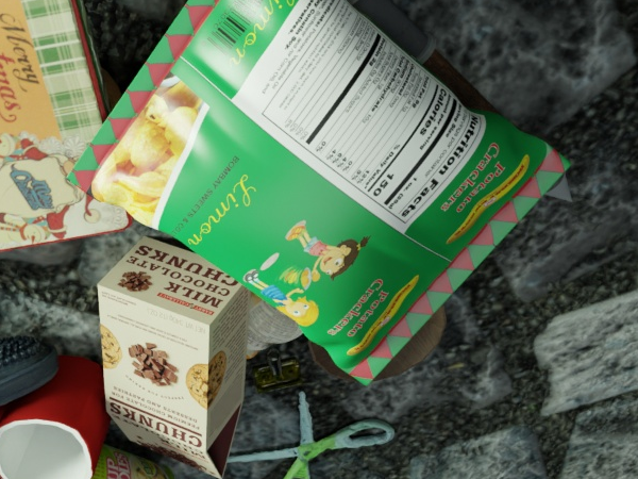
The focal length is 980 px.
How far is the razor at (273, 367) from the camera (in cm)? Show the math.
Edge pixels: (251, 369), (301, 369)
Real span across the line of sight ≈ 4.2 cm
Apparent span = 301 - 251 = 50 px
Depth = focal length · real span / apparent span = 980 · 4.2 / 50 = 82.3 cm
